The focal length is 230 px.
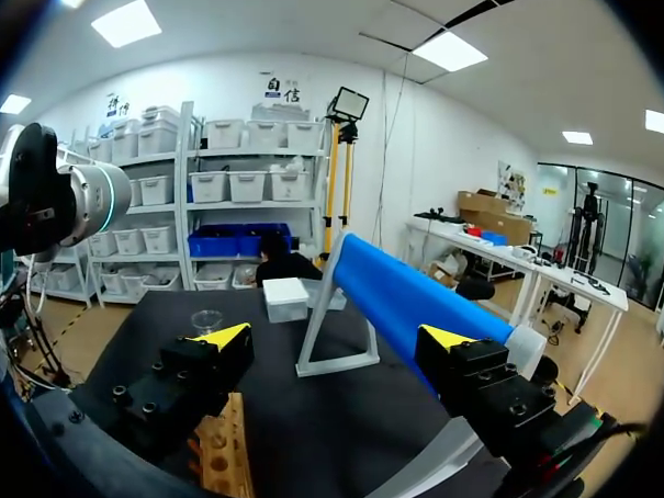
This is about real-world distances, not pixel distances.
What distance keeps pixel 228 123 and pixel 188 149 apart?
0.390 m

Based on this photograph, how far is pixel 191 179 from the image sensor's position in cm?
157.7

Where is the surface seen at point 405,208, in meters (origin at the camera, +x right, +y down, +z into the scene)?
(0.908, -0.496, 2.738)

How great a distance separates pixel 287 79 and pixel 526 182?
489.6 cm

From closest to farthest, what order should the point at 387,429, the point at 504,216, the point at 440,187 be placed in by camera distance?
1. the point at 387,429
2. the point at 504,216
3. the point at 440,187

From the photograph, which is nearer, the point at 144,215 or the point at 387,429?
the point at 387,429

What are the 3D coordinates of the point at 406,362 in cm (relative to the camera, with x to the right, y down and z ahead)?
(5.8, 9.0, 16.1)

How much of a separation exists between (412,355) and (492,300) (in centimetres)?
277.2

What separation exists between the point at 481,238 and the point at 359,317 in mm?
1655

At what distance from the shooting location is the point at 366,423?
0.281 m

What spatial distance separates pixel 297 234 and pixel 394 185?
1265mm

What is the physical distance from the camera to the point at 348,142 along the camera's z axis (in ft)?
6.124

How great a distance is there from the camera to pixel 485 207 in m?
2.726

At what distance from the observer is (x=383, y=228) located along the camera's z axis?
2710mm

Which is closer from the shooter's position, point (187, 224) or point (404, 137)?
point (187, 224)

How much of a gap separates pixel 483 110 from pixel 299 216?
133.31 inches

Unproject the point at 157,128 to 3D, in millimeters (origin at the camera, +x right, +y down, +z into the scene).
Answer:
(-1404, -954, 1269)

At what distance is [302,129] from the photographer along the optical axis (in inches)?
64.85

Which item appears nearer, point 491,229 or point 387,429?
point 387,429

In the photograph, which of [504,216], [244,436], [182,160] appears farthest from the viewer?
[504,216]

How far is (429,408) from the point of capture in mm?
297

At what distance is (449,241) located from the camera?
6.107 feet

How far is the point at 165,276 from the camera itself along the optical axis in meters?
1.719
